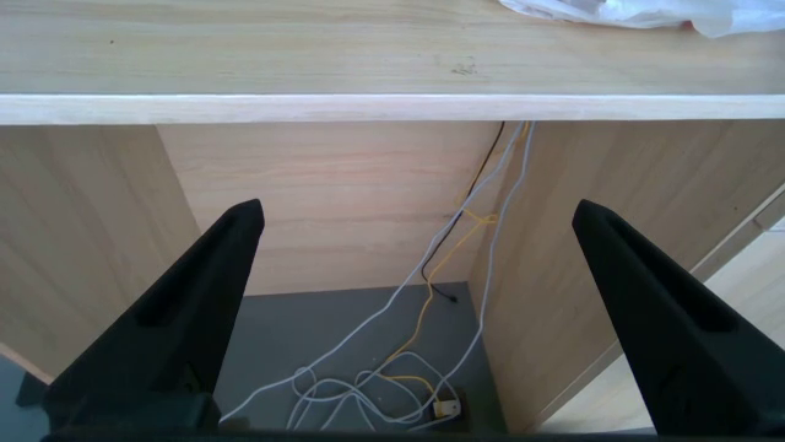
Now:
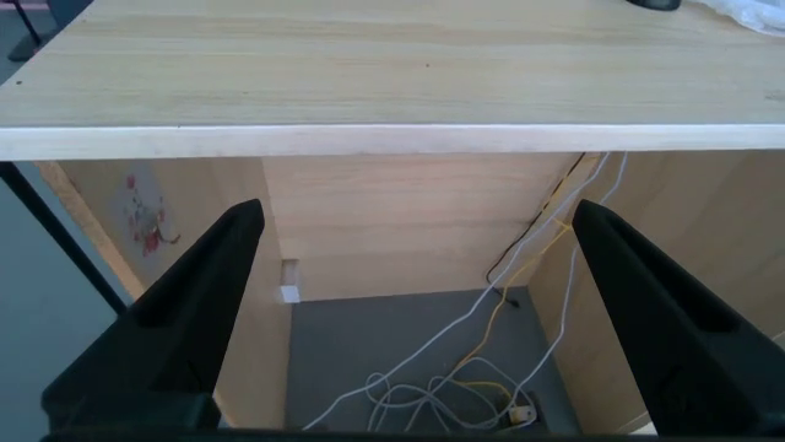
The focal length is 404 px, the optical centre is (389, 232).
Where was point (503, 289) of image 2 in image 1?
[442, 284]
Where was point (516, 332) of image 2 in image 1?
[451, 327]
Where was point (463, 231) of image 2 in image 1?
[388, 225]
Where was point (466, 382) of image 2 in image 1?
[393, 376]
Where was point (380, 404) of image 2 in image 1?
[304, 398]
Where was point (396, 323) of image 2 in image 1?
[330, 317]
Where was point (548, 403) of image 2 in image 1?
[475, 397]
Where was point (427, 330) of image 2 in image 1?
[360, 325]
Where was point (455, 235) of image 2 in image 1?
[381, 229]
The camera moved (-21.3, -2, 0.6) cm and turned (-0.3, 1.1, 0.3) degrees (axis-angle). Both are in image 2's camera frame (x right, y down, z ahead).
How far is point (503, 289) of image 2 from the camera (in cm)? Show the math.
Same point in image 1: (442, 284)
Lens distortion: small
Corrected for the turn = (442, 284) rotated by (0.3, -1.1, -0.3) degrees = (434, 281)
Disparity in x = 434 - 503 = -69 px
Pixels from centre = 434 - 389 = 45 px
Depth = (focal length * move right - pixels from centre * move ahead) / disparity = (404 * (-21.3) - 45 * 0.6) / (-69) = (-8605.2 - 27) / (-69) = -8632.2 / (-69) = 125.1 cm
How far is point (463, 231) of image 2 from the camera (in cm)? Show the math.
Same point in image 1: (388, 225)
Lens distortion: small
Corrected for the turn = (388, 225) rotated by (0.3, -1.1, -0.3) degrees = (380, 223)
Disparity in x = 380 - 463 = -83 px
Pixels from centre = 380 - 389 = -9 px
Depth = (focal length * move right - pixels from centre * move ahead) / disparity = (404 * (-21.3) - (-9) * 0.6) / (-83) = (-8605.2 - (-5.4)) / (-83) = -8599.8 / (-83) = 103.6 cm
